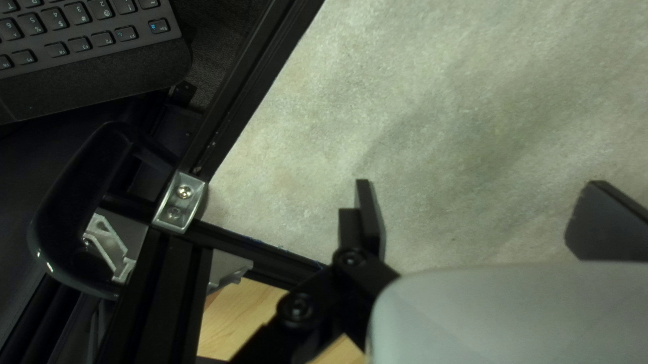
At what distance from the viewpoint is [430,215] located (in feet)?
0.877

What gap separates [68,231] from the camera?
223 millimetres

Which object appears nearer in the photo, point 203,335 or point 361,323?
point 361,323

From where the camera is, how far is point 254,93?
0.192 meters

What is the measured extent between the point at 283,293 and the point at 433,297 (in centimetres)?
24.2

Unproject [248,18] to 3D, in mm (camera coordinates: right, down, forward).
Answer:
(-192, -423, 924)

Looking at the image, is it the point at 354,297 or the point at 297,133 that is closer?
the point at 354,297

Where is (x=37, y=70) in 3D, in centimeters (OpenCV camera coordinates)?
(-24.8, -9.8, 31.2)

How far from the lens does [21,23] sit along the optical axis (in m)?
0.286

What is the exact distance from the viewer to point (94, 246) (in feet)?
0.675

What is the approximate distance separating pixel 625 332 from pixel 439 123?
0.168 meters

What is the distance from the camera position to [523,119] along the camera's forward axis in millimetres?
229

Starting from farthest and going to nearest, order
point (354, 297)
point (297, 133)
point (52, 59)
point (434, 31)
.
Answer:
1. point (52, 59)
2. point (297, 133)
3. point (434, 31)
4. point (354, 297)

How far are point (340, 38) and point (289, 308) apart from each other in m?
0.138

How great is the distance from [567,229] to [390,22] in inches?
4.95

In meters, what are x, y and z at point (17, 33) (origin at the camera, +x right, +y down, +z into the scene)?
(-0.245, -0.120, 0.288)

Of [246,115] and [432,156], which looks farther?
[432,156]

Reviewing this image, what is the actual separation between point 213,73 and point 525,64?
0.931 meters

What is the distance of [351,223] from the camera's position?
0.129m

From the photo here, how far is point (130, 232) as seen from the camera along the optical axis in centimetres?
19.7

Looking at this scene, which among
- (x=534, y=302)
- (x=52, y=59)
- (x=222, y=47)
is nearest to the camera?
(x=534, y=302)

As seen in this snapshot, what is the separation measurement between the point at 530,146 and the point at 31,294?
0.598 meters

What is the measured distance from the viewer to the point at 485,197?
0.265 m
